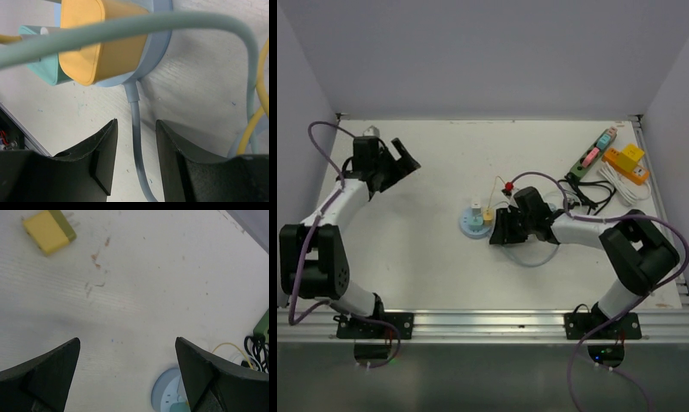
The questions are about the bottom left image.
Which of pixel <99, 228> and the separate yellow plug at <49, 231> is at the greater distance from the camera? Reply in plain English.
pixel <99, 228>
Relative to the camera, is pixel <73, 357> nearer than pixel <245, 254>?
yes
I want the one farther from the camera, pixel <162, 333> or pixel <95, 318>. Reply in plain English.
pixel <162, 333>
How far off is pixel <74, 399> from whoever took this picture? Reply in plain English.
I'd estimate 24.5cm.
Compute the depth of pixel <70, 258> in camera coordinates. Reply in plain English.
It's about 22.4cm away.
